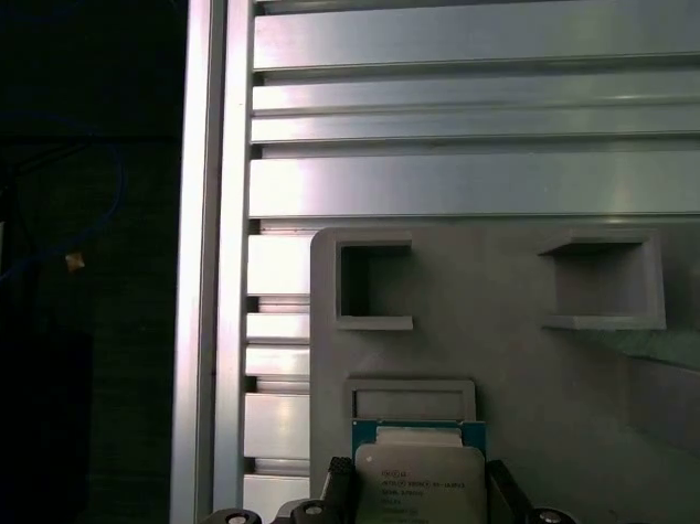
Range to pixel (116, 42) in cm? A rough figure will do. Say it as you would aloud.
Answer:
One hundred twenty centimetres.
the depth at the grey plastic fixture tray at (505, 374) in cm? A rough figure will do. Say it as you would aloud.
Answer:
Twenty-one centimetres.
Find the depth of the cpu at (419, 483). Report lengths in cm. A rough figure will do. Say it as you would aloud.
Answer:
Twelve centimetres.
checking depth order, pixel (16, 87) or pixel (386, 52) nearer the camera?
Answer:
Pixel (386, 52).
Find the depth of pixel (587, 77). Report lengths in cm. A rough figure will do. Say it as you would aloud.
Answer:
Twenty-one centimetres.
What is the depth value of pixel (643, 96) in cm? A rough figure will do. Say it as you would aloud.
Answer:
Twenty-one centimetres.
For the log: distance between the cpu at (419, 483) and the grey plastic fixture tray at (505, 374) in cm? A rough figure will do. Say it as you would aloud.
Answer:
Ten centimetres.
Please report the distance between the lens and pixel (366, 61). Report lengths in cm. A rough figure will do. Say it as you would aloud.
Answer:
Twenty-two centimetres.
